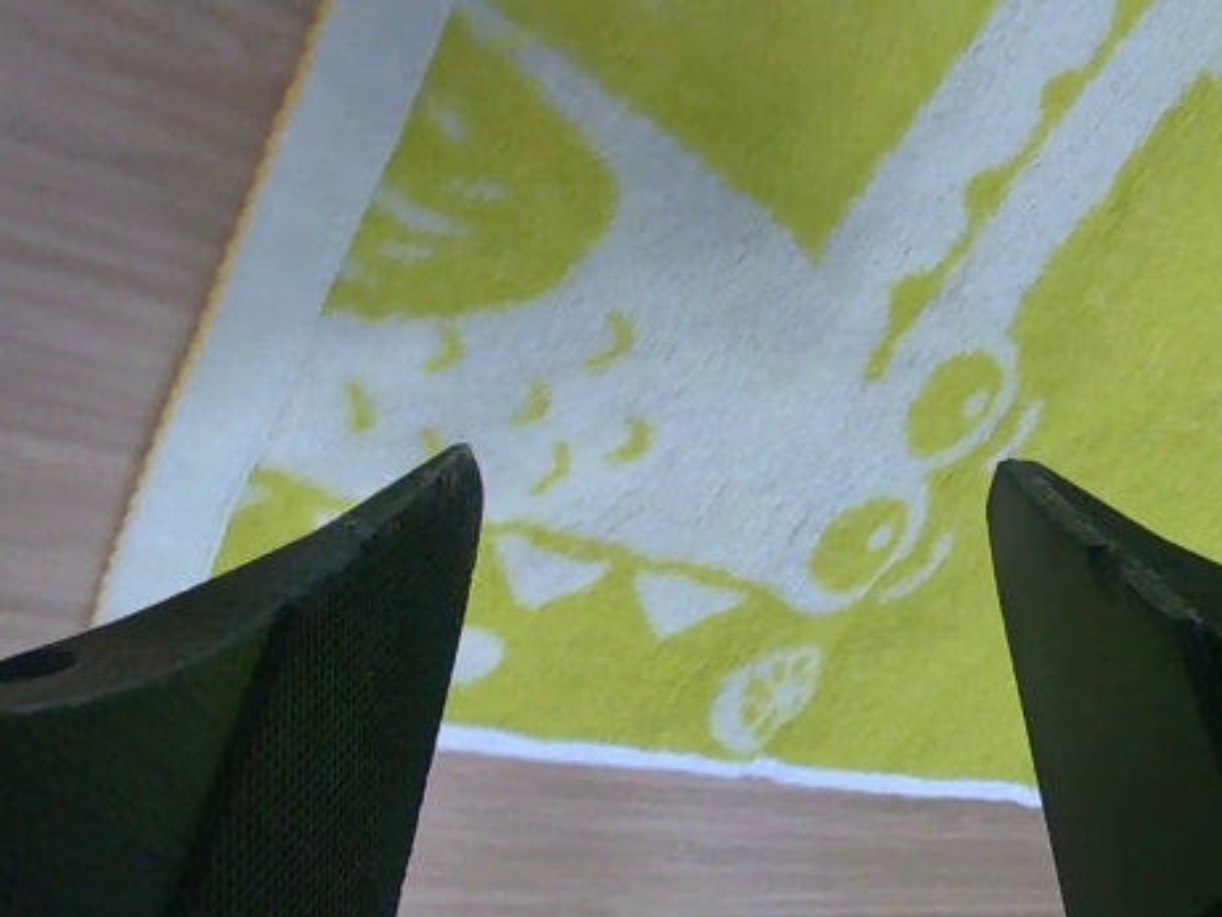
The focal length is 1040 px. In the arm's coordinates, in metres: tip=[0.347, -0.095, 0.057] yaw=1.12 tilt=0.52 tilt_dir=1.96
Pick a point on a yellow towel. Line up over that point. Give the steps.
Yellow towel: pixel (931, 94)
Where the gripper would land: (653, 335)
Gap right in the image: about 0.051 m
Gap up in the image: about 0.039 m
Image right, in the arm's axes = (cos(yaw), sin(yaw)) = (cos(1.12), sin(1.12)) = (0.436, 0.900)
Image up, in the arm's axes = (-sin(yaw), cos(yaw)) = (-0.900, 0.436)
Move = gap right * image right + gap up * image up = 0.051 * (0.436, 0.900) + 0.039 * (-0.900, 0.436) = (-0.013, 0.063) m
Goal = tip + move = (0.347, -0.095) + (-0.013, 0.063) = (0.334, -0.032) m
Length of the move = sqrt((-0.013)^2 + 0.063^2) = 0.064 m
Lined up already (within 0.02 m)? 0.064 >= 0.02, so no
